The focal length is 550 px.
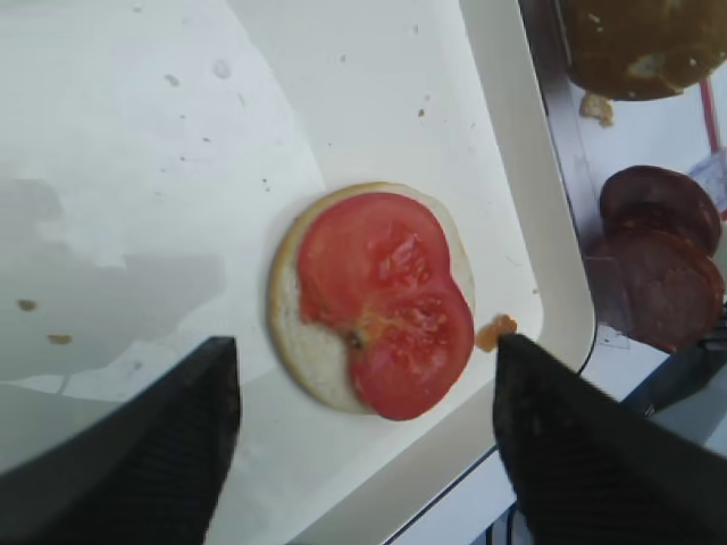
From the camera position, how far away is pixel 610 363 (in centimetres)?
32.5

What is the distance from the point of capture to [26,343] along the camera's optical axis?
16.6 cm

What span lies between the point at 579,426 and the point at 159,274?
0.144 meters

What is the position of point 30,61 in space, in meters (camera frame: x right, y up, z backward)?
(-0.096, 0.053, -0.161)

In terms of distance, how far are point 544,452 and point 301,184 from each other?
14.0 centimetres

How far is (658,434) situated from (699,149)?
0.342 metres

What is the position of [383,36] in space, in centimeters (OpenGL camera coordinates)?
(0.7, 8.4, -22.4)

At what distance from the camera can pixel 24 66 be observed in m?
0.161

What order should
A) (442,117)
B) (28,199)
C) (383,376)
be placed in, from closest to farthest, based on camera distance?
(28,199), (383,376), (442,117)

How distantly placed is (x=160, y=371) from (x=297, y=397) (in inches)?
2.08

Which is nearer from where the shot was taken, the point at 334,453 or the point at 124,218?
the point at 124,218

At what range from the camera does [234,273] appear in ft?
0.648

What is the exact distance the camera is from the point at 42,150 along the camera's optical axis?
0.165 m

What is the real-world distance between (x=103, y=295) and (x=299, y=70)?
10.3 centimetres

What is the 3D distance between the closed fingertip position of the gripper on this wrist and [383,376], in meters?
0.087

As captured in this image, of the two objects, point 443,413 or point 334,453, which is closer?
point 334,453

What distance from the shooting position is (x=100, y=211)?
174mm

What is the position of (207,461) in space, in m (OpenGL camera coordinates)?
(-0.028, -0.038, -0.099)

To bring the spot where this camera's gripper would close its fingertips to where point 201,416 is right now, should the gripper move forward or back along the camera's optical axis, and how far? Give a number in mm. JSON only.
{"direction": "back", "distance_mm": 25}

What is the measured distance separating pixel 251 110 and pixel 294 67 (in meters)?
0.024

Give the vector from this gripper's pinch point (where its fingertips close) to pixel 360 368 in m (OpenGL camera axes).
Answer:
(-0.003, -0.017, -0.082)

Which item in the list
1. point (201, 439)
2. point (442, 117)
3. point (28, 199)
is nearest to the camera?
point (201, 439)

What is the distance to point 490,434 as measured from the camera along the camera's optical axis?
253 millimetres

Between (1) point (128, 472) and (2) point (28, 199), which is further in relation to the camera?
(2) point (28, 199)

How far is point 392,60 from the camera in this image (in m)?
0.227

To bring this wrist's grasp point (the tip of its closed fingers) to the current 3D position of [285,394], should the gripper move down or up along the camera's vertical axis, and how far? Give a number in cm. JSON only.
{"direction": "down", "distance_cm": 2.8}

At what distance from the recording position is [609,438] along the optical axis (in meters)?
0.076
